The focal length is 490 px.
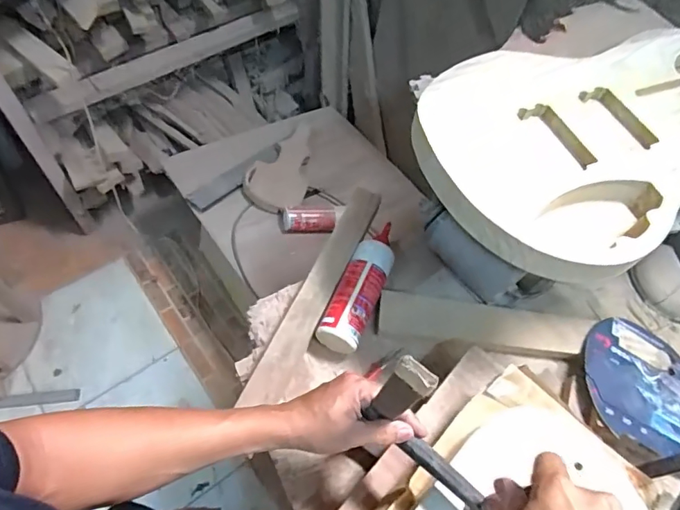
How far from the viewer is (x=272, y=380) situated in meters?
0.706

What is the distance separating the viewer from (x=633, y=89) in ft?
2.147

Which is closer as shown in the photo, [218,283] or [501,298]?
[501,298]

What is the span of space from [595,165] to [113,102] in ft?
4.028

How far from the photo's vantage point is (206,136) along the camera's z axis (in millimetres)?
1556

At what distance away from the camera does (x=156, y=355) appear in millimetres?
1468

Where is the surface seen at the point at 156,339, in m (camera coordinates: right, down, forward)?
(-0.574, 0.263, 1.489)

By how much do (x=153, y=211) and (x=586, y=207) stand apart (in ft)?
4.617

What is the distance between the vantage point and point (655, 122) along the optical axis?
631 mm

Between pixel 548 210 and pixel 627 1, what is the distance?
1.749ft

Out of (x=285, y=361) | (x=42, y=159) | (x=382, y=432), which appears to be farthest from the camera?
(x=42, y=159)

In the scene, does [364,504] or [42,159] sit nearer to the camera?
[364,504]

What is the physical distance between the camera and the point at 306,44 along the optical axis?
1695mm

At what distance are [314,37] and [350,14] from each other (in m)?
0.193

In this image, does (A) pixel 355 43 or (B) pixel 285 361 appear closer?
(B) pixel 285 361

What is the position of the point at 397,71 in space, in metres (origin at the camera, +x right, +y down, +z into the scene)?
(0.169, -0.544, 1.457)

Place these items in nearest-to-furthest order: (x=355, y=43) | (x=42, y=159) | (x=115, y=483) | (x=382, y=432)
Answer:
(x=115, y=483)
(x=382, y=432)
(x=42, y=159)
(x=355, y=43)

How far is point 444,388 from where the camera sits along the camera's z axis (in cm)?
66.5

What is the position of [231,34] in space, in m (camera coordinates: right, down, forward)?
(-0.326, -0.660, 1.445)

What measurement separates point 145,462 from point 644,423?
653mm

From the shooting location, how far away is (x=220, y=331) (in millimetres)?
1526

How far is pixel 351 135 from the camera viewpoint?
5.188ft

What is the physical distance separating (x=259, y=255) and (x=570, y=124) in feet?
2.741
